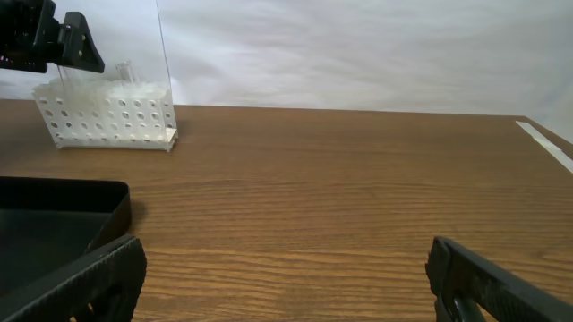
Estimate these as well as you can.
In order to be centred horizontally, the tray at (54, 219) would have to be shifted to the right.
The gripper backs away from the rack at (107, 114) by moving to the right.
